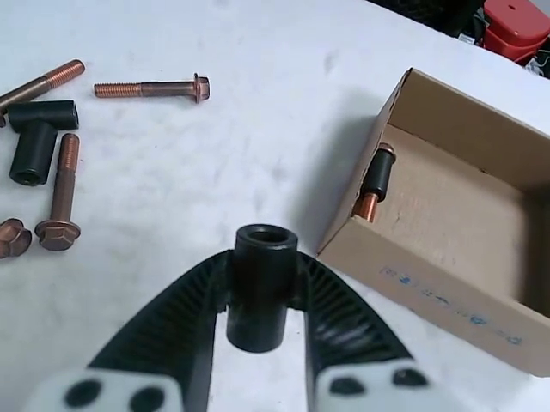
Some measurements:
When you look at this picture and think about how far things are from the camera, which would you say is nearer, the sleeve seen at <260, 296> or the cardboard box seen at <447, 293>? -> the sleeve
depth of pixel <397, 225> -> 24.2 centimeters
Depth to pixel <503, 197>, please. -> 27.4 centimeters
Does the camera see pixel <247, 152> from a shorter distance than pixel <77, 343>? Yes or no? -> no
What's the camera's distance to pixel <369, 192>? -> 23.6 centimeters
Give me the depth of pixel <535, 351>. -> 19.0 centimeters
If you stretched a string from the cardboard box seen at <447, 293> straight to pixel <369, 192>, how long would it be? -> 7.4 centimeters
